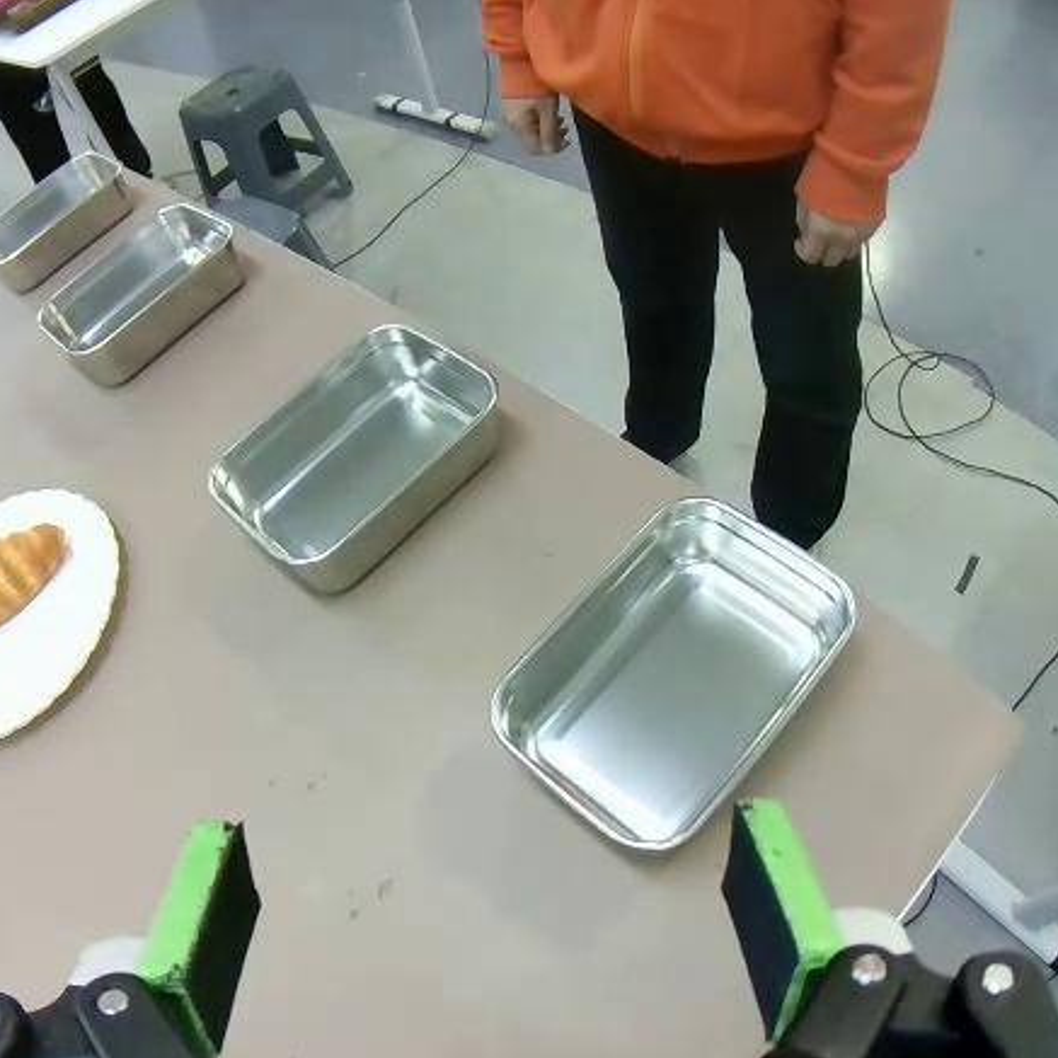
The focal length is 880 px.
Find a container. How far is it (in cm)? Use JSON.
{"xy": [650, 698], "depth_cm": 48.9}
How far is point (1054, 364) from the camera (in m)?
1.500
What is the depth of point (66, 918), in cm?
49.8
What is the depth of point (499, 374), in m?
0.633
